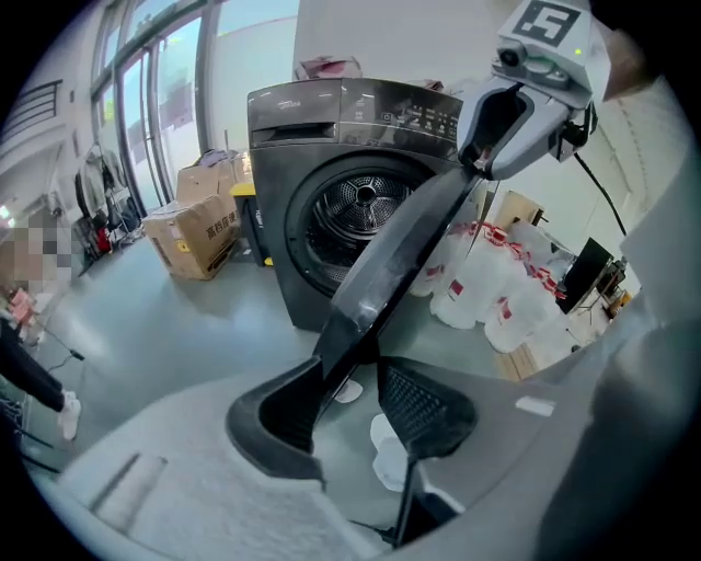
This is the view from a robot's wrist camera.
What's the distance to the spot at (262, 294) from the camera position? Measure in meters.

0.907 meters

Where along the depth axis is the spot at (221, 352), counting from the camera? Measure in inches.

24.4 inches

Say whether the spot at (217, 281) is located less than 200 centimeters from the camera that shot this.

yes

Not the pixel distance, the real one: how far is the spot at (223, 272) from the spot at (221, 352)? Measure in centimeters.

62.9 centimeters

